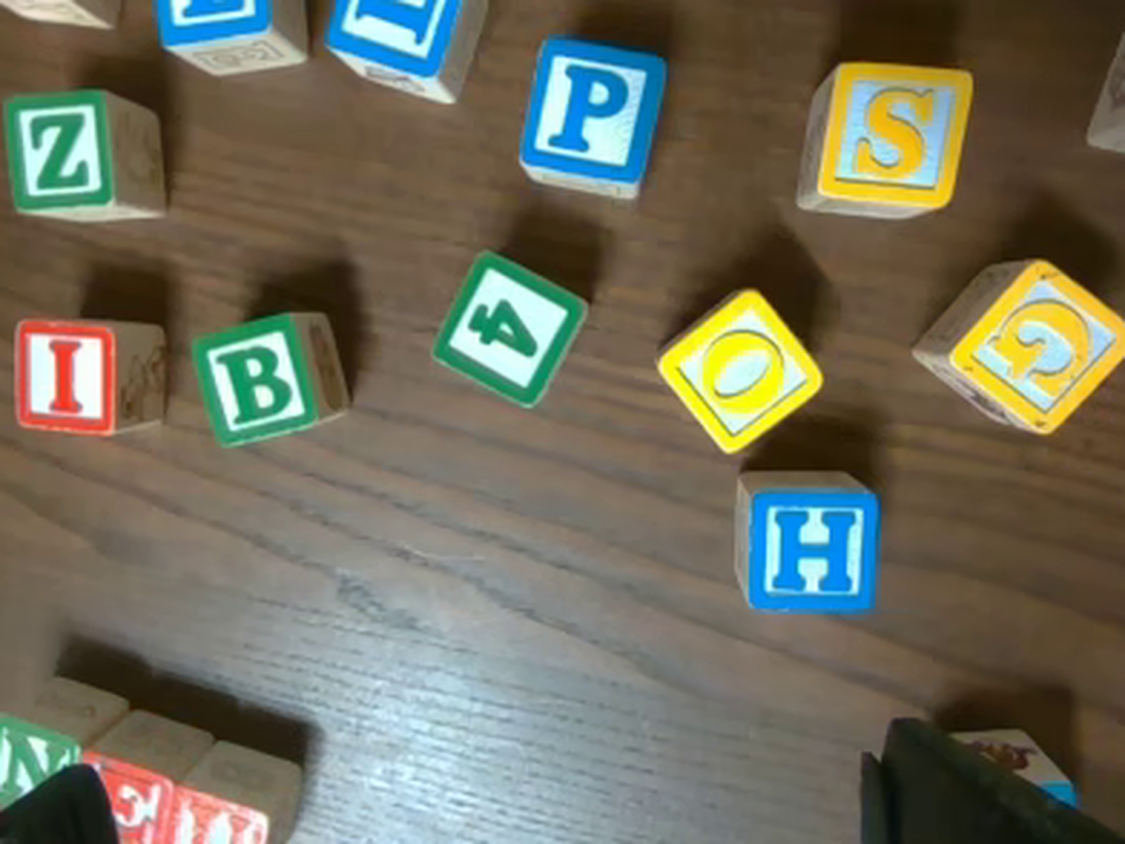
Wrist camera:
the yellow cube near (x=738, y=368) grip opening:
3.0 cm
